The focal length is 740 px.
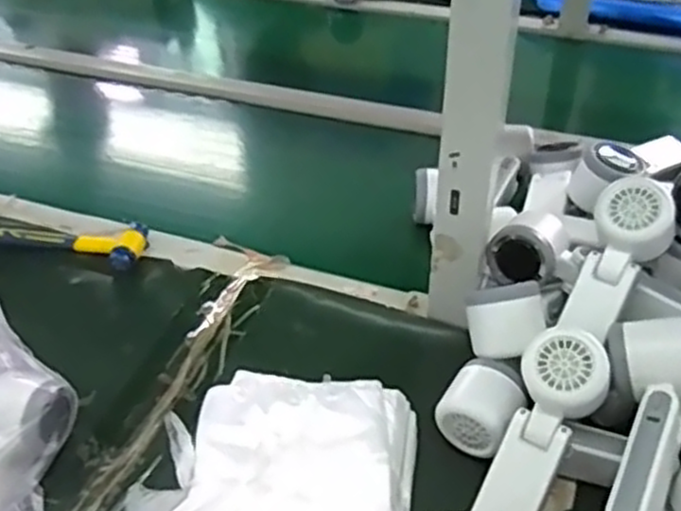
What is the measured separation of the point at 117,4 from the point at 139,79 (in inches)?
20.49

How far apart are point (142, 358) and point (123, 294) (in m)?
0.092

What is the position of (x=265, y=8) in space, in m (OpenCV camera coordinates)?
(-0.191, -0.626, 1.892)

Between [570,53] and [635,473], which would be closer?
[635,473]

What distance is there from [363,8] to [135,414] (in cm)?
86.9

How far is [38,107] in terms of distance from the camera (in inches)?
88.15

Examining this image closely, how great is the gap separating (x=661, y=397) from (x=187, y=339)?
392mm

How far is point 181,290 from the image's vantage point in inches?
28.45

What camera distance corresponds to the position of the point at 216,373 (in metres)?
0.631

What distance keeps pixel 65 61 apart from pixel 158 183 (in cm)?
176.5

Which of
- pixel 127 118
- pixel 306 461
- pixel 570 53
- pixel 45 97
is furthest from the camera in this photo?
pixel 127 118

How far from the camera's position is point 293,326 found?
2.164ft

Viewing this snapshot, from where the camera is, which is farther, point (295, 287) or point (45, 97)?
point (45, 97)

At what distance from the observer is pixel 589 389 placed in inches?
19.79

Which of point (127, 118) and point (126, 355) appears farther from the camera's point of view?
point (127, 118)

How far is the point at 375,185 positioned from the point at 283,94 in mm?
1734

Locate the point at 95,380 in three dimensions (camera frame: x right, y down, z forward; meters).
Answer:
(-0.211, 0.108, 0.638)

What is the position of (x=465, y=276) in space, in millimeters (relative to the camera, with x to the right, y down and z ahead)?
(106, 18, 631)

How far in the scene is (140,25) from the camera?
1598 millimetres

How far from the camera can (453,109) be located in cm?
53.8

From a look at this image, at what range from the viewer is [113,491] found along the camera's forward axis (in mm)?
551

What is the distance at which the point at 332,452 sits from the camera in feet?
1.715

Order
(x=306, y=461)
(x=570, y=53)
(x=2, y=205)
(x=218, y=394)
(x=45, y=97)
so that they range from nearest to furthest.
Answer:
1. (x=306, y=461)
2. (x=218, y=394)
3. (x=2, y=205)
4. (x=570, y=53)
5. (x=45, y=97)
